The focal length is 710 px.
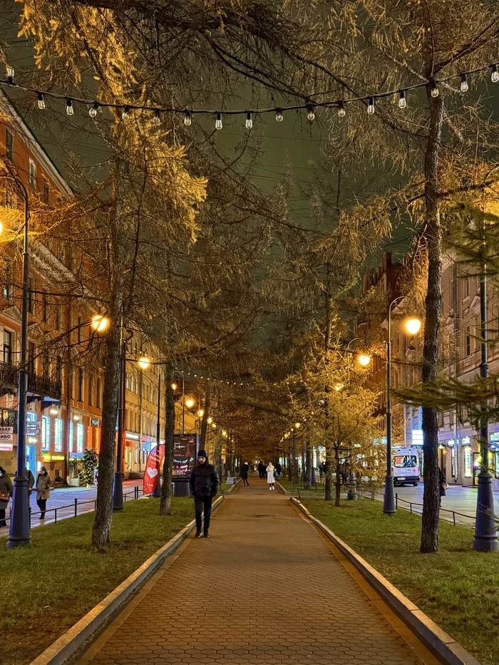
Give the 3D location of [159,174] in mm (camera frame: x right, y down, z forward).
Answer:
(-1472, -2572, 11547)

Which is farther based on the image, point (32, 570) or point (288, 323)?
point (288, 323)

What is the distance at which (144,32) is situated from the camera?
699 cm

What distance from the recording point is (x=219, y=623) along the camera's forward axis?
25.5 feet

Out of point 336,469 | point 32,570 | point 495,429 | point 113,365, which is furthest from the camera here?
point 495,429

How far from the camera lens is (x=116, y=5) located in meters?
6.28

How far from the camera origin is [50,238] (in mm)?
13625

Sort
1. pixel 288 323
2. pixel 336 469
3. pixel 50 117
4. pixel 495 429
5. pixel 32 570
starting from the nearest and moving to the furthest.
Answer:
pixel 50 117 < pixel 32 570 < pixel 336 469 < pixel 288 323 < pixel 495 429

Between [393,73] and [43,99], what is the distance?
18.4 feet

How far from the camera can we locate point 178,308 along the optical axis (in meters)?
14.9

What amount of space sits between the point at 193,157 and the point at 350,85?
3.92m

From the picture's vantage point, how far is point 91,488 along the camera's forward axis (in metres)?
45.3

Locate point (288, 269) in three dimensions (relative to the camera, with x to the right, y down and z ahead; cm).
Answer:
(63, -102, 1146)

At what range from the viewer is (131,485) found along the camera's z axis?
53844mm

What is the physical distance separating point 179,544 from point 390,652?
8963mm

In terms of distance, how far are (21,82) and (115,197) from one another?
572 cm

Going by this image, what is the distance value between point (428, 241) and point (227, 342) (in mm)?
5336

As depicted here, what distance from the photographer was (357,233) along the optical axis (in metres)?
12.9

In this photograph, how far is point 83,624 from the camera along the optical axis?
7090 millimetres

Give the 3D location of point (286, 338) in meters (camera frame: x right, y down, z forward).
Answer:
(2.38, 0.37, 45.84)

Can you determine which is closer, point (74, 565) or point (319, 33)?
point (319, 33)

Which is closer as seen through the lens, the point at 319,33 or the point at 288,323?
the point at 319,33

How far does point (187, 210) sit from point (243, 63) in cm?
480
